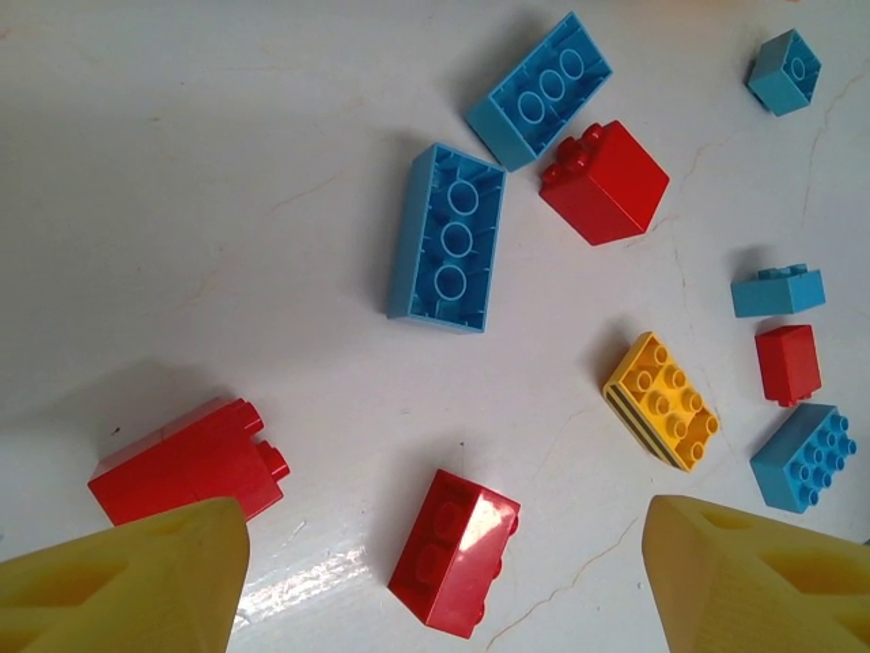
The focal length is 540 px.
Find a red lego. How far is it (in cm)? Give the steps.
Location: (454, 551)
Edges: (425, 624), (482, 487)
Apparent span = sqrt((482 - 425)^2 + (624 - 487)^2) = 148 px
Actual span: about 4.7 cm
Distance from the camera = focal length * actual span / apparent span = 540 * 4.7 / 148 = 17.1 cm
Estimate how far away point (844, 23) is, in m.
0.372
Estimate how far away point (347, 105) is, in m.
0.200
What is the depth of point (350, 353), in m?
0.196
